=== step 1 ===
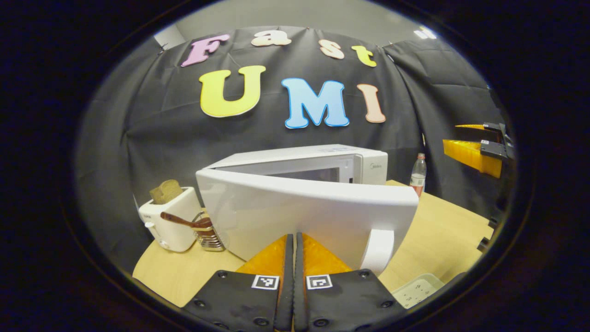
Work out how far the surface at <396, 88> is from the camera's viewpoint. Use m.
0.81m or so.
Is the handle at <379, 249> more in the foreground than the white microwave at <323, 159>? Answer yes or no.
yes
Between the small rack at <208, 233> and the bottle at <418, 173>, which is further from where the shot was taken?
It's the bottle.
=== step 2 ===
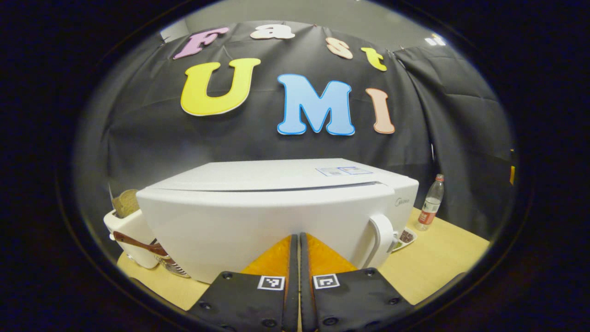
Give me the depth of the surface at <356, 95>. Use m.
Roughly 0.63m.
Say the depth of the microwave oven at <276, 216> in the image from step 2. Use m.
I'd estimate 0.13m.
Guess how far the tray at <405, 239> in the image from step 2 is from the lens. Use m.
Somewhere near 0.32m.
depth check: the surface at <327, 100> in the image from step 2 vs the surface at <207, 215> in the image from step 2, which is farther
The surface at <327, 100> in the image from step 2, it's more distant.
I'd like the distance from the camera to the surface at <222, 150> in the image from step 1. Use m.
Roughly 0.62m.
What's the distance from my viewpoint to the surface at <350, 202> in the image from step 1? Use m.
It's roughly 0.11m from the lens.
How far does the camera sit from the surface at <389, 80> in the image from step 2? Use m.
Its depth is about 0.70m.
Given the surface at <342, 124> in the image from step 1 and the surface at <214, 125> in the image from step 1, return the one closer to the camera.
Looks like the surface at <214, 125> in the image from step 1.
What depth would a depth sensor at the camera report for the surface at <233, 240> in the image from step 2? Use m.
It's about 0.14m away.
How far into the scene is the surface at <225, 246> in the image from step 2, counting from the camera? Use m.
Roughly 0.14m.
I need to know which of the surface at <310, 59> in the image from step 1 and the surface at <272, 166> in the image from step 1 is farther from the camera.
The surface at <310, 59> in the image from step 1 is further away.
